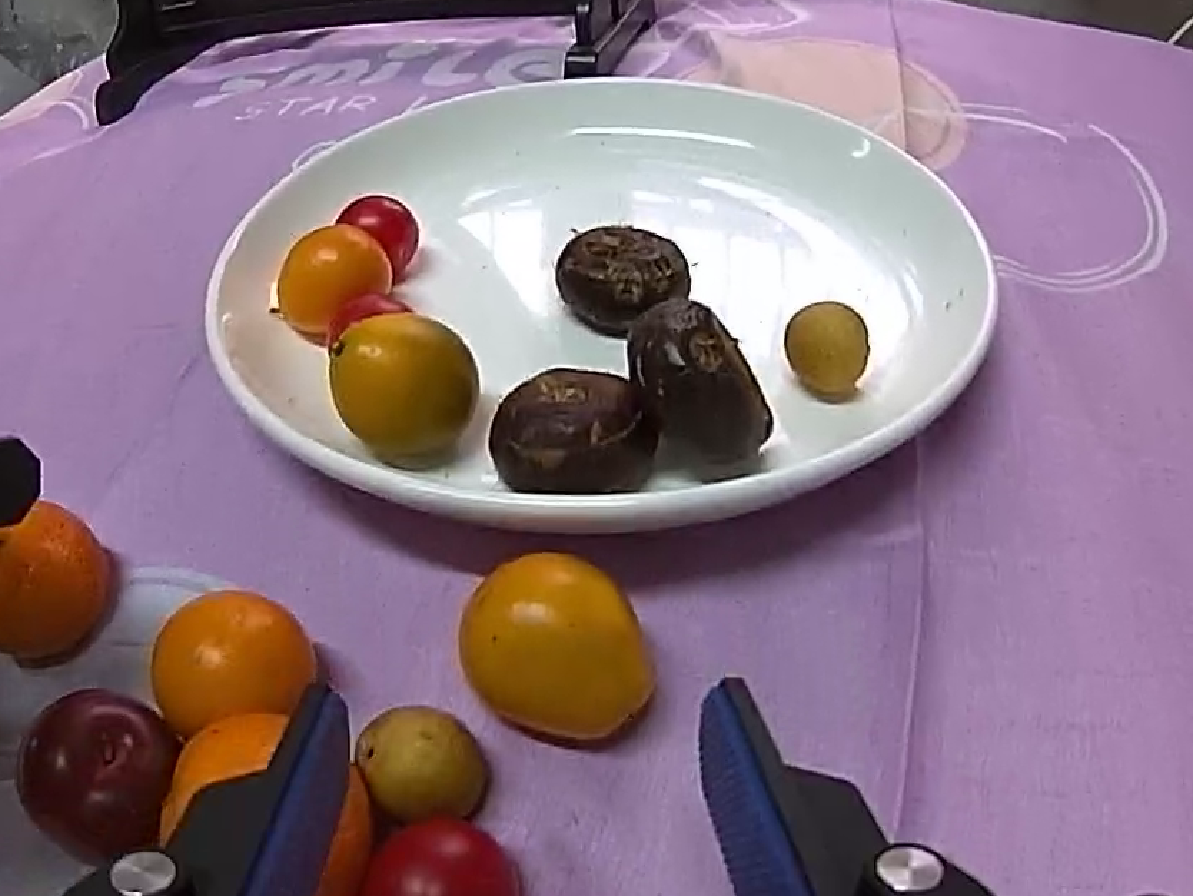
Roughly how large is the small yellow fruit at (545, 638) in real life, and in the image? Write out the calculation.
Real size ≈ 4.2 cm
Edge pixels: (493, 572), (619, 730)
Size in pixels = √((619 - 493)² + (730 - 572)²) = 202 px
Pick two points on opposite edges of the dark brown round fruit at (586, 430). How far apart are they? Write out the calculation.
Real size ≈ 4.1 cm
Edge pixels: (489, 430), (655, 430)
Size in pixels = 655 - 489 = 166 px
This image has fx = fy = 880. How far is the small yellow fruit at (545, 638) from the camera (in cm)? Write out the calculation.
Depth = focal length × real size / size in pixels = 880 × 4.2 / 202 = 18.3 cm
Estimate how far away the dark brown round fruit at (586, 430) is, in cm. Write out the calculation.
Depth = focal length × real size / size in pixels = 880 × 4.1 / 166 = 21.7 cm
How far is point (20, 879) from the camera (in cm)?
17.0
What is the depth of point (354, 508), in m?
0.243
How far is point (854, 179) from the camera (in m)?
0.310
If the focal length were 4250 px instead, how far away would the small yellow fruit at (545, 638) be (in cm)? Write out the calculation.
Depth = focal length × real size / size in pixels = 4250 × 4.2 / 202 = 88.4 cm
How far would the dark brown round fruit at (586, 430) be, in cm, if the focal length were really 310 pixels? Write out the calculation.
Depth = focal length × real size / size in pixels = 310 × 4.1 / 166 = 7.7 cm
